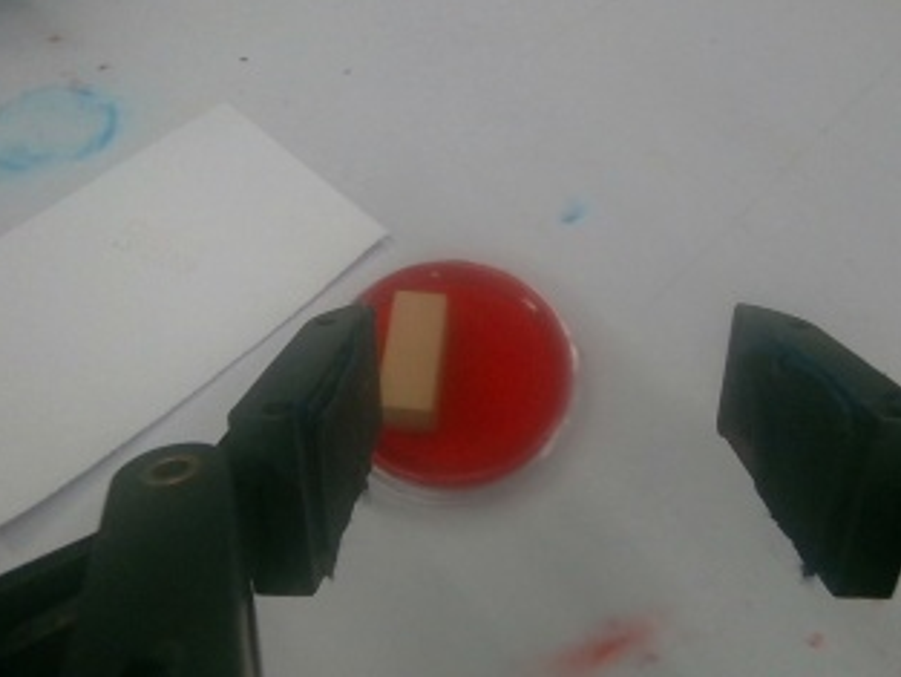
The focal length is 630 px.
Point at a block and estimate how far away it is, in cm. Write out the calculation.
Location: (413, 367)
Edge pixels: (407, 427), (419, 292)
Apparent size = √((419 − 407)² + (427 − 292)²) = 136 px
Actual size ≈ 3.8 cm
Depth = focal length × actual size / apparent size = 630 × 3.8 / 136 = 17.6 cm
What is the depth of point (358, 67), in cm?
27.2
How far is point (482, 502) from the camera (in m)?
0.189
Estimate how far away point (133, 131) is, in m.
0.248
